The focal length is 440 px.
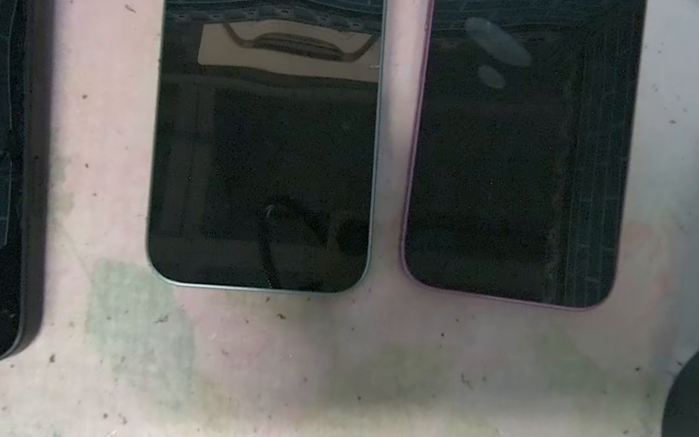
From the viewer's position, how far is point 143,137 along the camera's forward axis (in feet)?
0.49

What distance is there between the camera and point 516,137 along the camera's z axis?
0.467 ft

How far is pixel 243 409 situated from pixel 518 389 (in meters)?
0.09

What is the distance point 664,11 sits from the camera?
154 mm

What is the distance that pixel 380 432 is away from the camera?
0.14 meters

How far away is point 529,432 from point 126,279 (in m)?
0.14

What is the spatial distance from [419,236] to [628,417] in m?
0.09

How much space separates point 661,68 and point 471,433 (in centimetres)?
13.6

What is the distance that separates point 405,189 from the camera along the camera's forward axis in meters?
0.15

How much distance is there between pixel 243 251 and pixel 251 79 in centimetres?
5.2

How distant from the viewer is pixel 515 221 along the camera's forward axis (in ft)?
0.46

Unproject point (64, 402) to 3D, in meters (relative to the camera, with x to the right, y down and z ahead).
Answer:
(-0.092, 0.055, 0.144)

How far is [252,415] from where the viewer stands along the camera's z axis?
0.14 m

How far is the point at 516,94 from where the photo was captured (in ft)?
0.47

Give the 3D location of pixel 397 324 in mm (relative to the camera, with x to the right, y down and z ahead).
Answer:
(16, 33, 146)

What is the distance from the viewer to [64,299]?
0.478 ft

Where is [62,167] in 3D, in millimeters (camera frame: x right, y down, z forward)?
(-95, -16, 148)

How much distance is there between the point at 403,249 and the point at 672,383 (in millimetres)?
102
